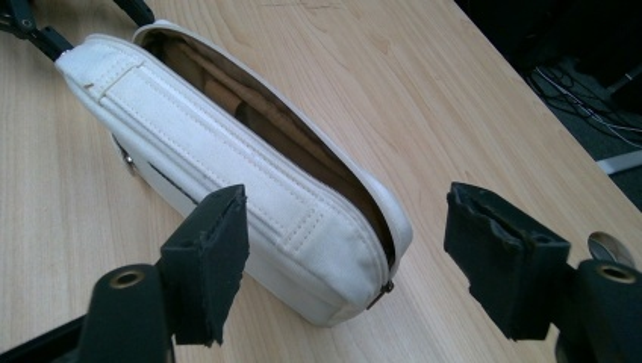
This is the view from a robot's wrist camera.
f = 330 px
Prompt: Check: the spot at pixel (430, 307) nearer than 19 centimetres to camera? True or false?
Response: False.

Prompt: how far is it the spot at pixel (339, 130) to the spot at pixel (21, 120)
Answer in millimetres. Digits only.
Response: 253

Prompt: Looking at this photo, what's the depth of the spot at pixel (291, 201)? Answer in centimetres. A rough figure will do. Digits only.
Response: 15

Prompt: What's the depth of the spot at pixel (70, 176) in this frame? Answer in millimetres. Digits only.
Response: 234

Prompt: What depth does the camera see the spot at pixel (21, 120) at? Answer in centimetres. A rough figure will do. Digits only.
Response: 25

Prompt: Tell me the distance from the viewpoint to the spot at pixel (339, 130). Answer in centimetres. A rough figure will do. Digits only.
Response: 31

